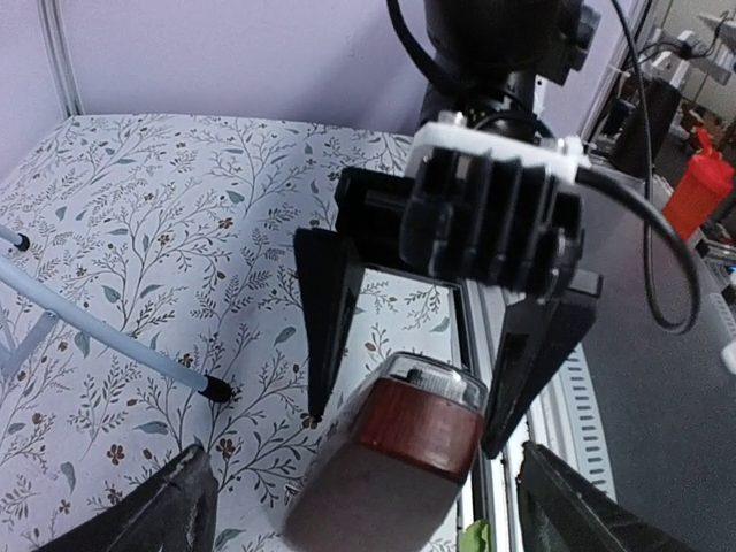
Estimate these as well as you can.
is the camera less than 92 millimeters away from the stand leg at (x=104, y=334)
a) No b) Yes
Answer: a) No
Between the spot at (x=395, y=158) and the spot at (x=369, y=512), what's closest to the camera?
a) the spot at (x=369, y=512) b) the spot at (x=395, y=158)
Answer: a) the spot at (x=369, y=512)
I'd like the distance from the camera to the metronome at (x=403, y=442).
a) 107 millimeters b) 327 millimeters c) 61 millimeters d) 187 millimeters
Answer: a) 107 millimeters
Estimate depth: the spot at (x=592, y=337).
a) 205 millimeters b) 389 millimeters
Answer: b) 389 millimeters
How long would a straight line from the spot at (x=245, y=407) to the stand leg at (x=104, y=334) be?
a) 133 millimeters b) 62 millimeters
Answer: a) 133 millimeters
